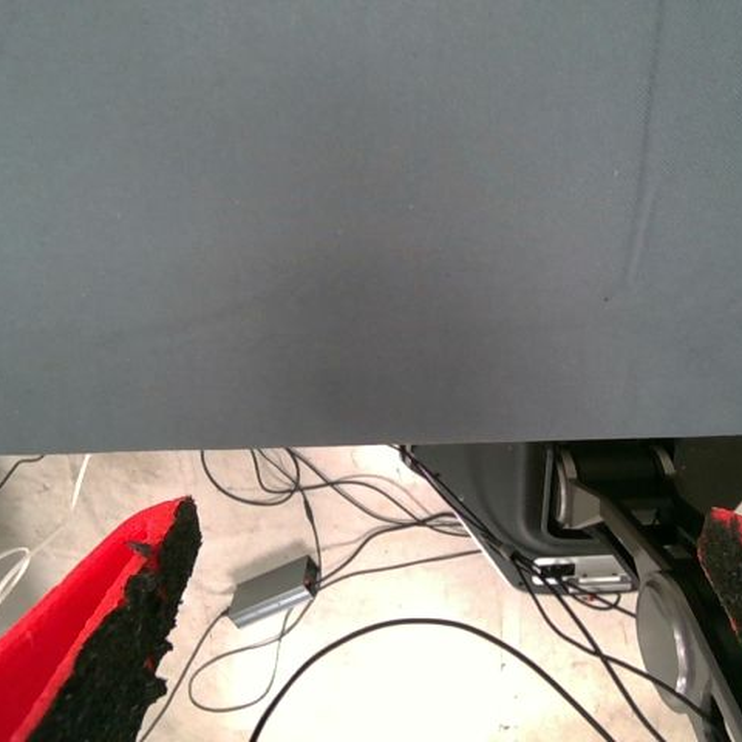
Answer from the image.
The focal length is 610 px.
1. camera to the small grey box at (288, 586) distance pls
Approximately 141.1 cm.
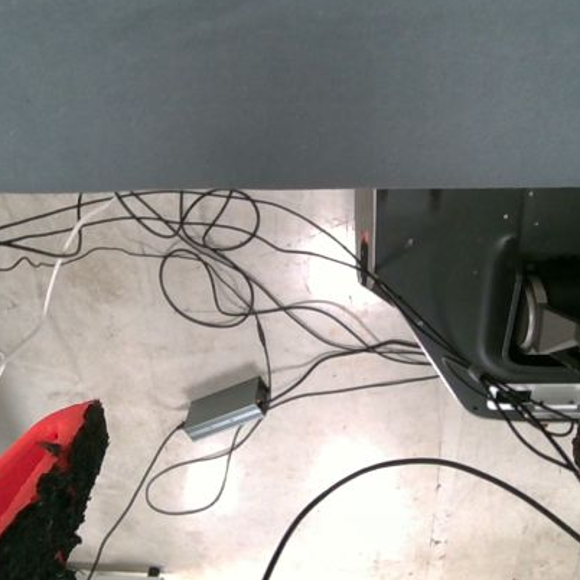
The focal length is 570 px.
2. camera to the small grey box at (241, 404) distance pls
Approximately 139.9 cm.
